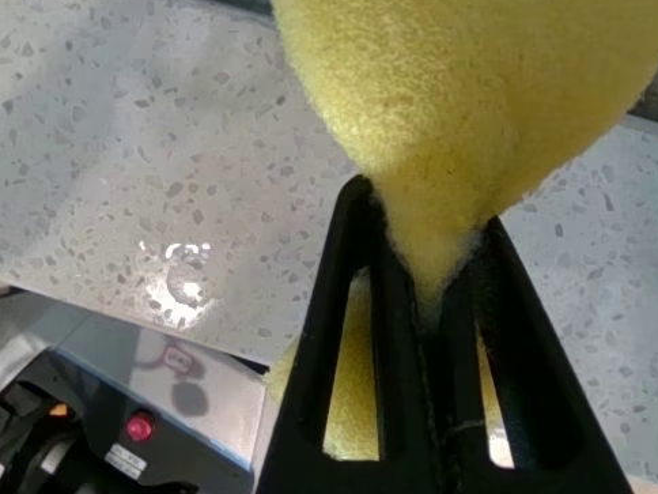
* **the spot at (313, 481) distance from lens:** 0.079 m
* **the spot at (65, 76) distance from viewpoint:** 0.271 m
* **the spot at (70, 270) distance from viewpoint:** 0.280 m
* **the spot at (192, 404) observed depth:** 0.973 m
* **extra depth of the spot at (399, 177) over the spot at (294, 466):** 0.021 m
* **viewer distance to the spot at (564, 468):** 0.083 m
